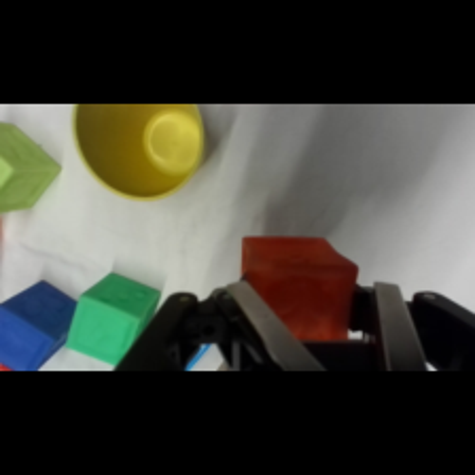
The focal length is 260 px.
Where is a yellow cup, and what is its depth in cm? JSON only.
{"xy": [141, 147], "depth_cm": 21.9}
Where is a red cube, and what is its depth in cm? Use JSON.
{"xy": [297, 285], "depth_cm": 12.5}
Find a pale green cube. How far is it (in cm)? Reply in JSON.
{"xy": [22, 168], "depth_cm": 19.8}
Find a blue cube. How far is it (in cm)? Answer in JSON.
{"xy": [34, 323], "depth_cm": 22.9}
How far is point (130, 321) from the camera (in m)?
0.219
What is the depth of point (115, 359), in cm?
23.1
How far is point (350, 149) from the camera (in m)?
0.221
